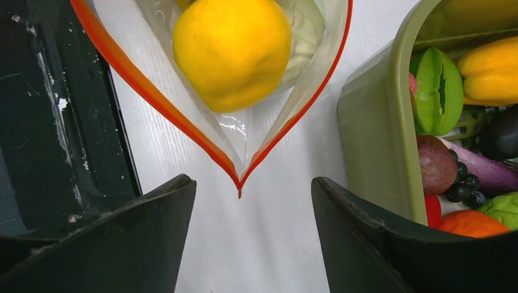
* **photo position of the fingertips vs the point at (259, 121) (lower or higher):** lower
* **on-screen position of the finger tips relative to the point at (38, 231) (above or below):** above
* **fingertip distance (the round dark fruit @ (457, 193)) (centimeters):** 24.0
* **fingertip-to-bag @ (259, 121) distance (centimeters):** 18.4
